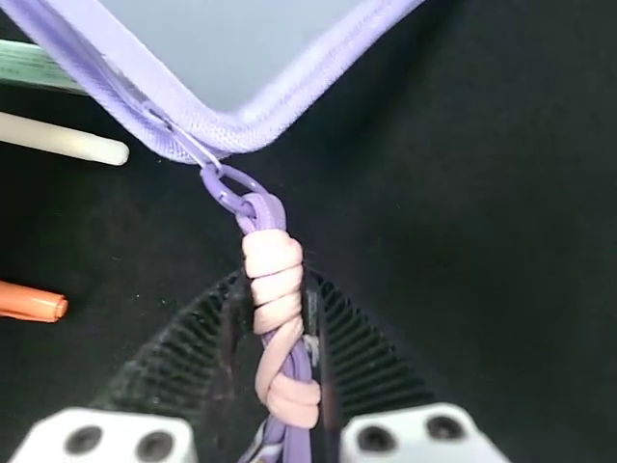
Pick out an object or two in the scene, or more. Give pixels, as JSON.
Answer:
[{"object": "pink-and-purple zipper cord", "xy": [272, 270]}]

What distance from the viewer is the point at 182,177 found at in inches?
8.48

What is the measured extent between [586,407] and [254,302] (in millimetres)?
242

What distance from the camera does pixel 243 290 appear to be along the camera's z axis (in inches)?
4.63

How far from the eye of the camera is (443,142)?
0.765ft

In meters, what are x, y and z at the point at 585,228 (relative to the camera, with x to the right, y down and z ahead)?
(0.160, 0.000, 0.248)

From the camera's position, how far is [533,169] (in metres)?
0.241

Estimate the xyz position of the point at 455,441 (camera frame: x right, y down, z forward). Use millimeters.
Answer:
(26, 37, 75)

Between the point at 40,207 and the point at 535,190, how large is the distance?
0.838ft

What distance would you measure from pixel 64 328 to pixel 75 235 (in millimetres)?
46

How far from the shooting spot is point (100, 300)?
8.45 inches

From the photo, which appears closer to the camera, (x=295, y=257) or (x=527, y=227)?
(x=295, y=257)

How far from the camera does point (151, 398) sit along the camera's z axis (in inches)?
3.32

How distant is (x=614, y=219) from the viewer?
9.85 inches

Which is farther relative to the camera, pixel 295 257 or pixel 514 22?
pixel 514 22

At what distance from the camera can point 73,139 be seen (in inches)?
7.87

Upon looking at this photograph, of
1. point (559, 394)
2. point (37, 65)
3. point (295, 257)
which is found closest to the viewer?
point (295, 257)

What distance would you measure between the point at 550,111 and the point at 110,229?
240 millimetres
